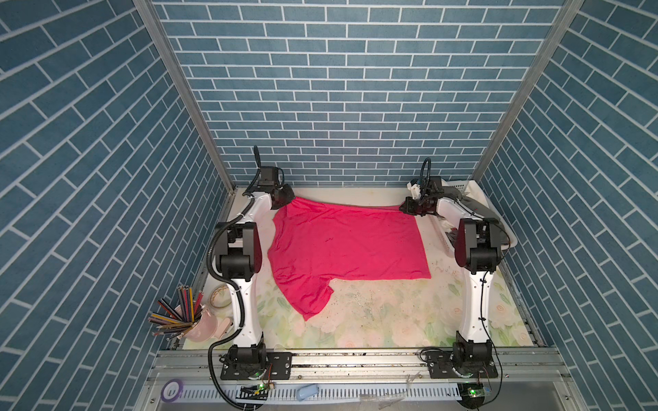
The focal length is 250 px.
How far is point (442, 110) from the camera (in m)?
0.976
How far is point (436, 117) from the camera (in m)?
0.992
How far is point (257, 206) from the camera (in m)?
0.691
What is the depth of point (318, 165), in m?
1.164
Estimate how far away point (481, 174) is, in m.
1.189
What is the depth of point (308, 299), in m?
0.878
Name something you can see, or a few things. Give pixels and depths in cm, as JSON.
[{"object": "aluminium mounting rail", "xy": [517, 365], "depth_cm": 77.2}]
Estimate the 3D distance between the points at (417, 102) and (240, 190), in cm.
88.7
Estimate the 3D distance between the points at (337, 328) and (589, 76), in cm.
101.9
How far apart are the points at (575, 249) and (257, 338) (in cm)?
91.1
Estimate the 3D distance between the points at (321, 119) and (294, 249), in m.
0.530
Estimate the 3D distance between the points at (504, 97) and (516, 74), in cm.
8.2
